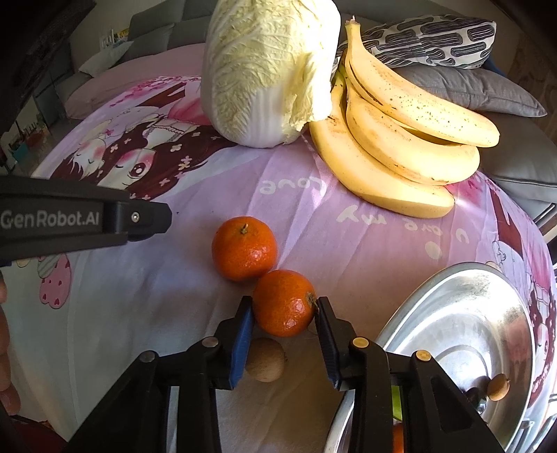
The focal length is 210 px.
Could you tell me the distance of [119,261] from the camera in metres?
0.136

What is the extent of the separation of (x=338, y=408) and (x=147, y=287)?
142 mm

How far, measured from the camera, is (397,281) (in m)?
0.140

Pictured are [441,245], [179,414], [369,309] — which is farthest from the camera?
[441,245]

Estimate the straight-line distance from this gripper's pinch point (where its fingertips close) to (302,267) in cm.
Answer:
2.8

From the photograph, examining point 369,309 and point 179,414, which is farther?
point 369,309

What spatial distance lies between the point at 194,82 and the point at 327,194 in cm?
36.6

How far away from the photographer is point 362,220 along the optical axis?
0.164 metres

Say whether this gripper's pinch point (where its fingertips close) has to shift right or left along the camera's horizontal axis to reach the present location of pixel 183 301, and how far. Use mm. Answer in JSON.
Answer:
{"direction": "left", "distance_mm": 67}

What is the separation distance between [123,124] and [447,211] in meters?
0.437

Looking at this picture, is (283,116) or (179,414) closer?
(179,414)

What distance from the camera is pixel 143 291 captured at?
128mm

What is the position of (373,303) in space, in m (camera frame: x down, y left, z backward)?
(0.039, -0.061, -0.132)

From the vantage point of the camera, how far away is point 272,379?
0.100 metres

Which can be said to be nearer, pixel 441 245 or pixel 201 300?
pixel 201 300

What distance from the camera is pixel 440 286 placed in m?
0.108

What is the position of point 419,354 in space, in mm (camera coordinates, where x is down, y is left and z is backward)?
(43, -55, -64)

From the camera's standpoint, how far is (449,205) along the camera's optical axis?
0.542 ft

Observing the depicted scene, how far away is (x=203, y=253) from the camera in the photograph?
0.143 m

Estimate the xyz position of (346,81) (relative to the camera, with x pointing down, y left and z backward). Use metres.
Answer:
(-0.143, -0.055, -0.140)

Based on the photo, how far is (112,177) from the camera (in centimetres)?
17.9

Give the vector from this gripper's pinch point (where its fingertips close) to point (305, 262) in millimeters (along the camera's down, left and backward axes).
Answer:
(-25, -14, -15)

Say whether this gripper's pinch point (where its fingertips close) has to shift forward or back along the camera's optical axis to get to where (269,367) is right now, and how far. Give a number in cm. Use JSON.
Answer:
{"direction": "back", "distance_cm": 3.0}

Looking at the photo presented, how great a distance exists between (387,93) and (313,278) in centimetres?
14.9

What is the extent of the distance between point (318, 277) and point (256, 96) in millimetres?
136

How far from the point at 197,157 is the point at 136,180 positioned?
0.232ft

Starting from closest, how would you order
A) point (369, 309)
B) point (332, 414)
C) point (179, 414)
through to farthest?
point (179, 414) → point (332, 414) → point (369, 309)
